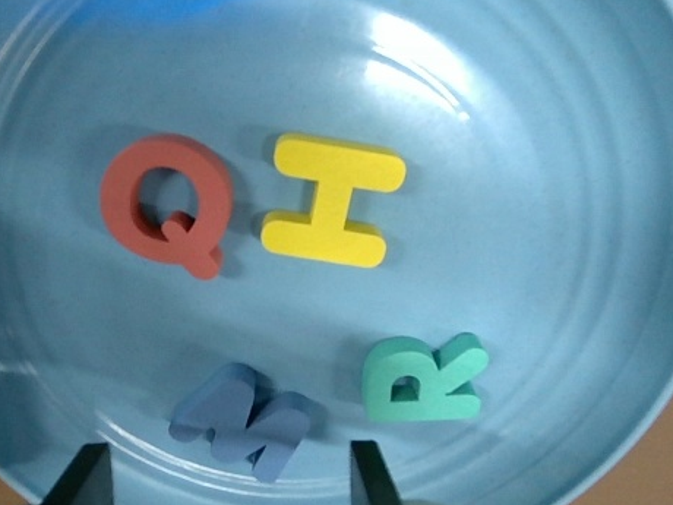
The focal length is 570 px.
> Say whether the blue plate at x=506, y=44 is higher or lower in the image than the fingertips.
higher
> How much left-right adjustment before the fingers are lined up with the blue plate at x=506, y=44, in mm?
right: 65
